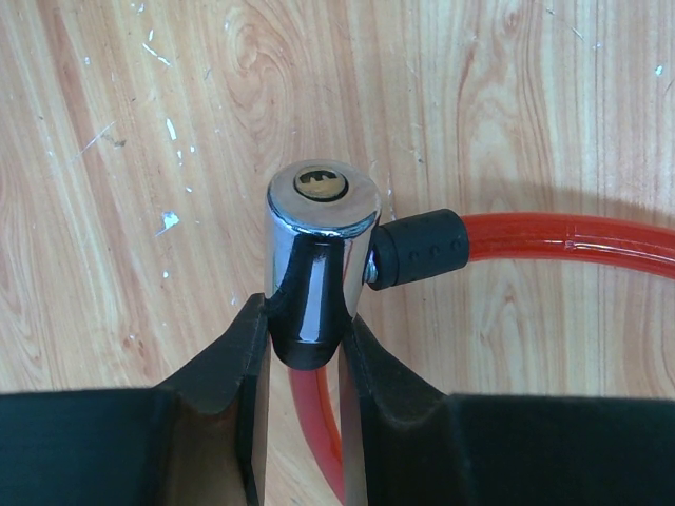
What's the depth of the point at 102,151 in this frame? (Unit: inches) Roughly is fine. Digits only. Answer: 8
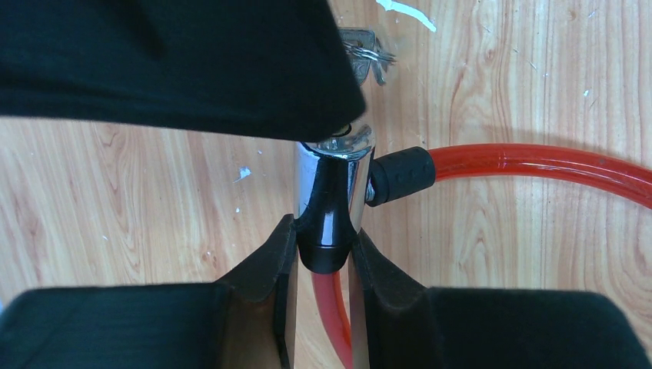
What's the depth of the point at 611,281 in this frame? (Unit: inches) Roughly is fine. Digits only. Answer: 6
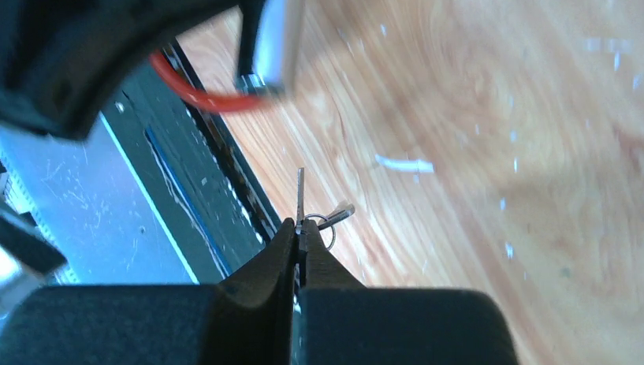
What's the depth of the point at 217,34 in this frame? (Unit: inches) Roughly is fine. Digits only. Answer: 9
